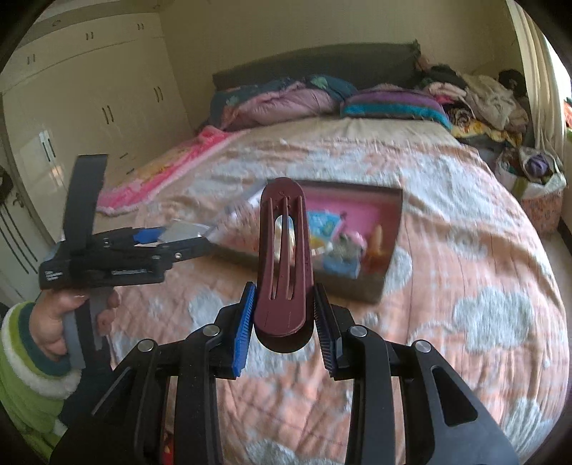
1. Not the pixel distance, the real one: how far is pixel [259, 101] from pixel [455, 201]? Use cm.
128
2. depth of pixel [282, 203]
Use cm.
15
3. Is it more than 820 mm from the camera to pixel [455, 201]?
Nope
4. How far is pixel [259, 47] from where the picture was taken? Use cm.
171
